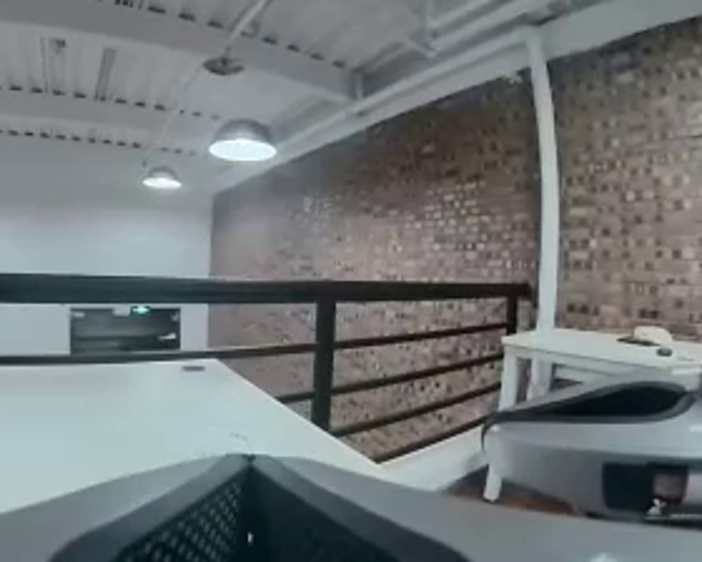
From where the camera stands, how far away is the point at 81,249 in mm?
4960

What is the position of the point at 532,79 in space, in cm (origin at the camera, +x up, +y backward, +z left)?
(127.1, -229.8, -123.3)

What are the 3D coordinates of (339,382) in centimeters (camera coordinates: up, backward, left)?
(-103.9, -386.2, 9.3)

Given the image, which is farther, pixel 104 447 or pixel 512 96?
pixel 512 96

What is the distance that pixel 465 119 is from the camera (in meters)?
2.89

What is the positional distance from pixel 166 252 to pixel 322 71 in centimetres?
414.9

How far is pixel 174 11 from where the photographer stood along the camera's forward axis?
2.41 m

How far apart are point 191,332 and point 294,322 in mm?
3291

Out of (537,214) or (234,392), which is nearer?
(234,392)

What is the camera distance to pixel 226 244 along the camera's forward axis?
19.894 ft

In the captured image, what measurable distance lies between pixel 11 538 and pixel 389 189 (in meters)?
3.56

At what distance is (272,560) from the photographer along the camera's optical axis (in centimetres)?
9.5

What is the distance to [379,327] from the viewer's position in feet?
11.54

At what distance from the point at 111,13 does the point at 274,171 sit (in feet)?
9.74

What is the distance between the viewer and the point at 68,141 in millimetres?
4696

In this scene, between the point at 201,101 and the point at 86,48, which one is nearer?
the point at 86,48

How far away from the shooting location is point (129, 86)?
3.58 metres

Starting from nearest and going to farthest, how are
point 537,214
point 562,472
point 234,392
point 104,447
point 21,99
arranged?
point 562,472 → point 104,447 → point 234,392 → point 537,214 → point 21,99

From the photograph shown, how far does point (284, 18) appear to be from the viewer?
2717mm

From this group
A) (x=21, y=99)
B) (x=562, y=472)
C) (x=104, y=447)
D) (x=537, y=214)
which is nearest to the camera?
(x=562, y=472)

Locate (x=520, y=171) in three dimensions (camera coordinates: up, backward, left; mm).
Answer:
(732, -2593, -1189)

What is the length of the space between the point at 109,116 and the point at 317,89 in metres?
2.77

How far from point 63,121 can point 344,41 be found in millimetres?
3469
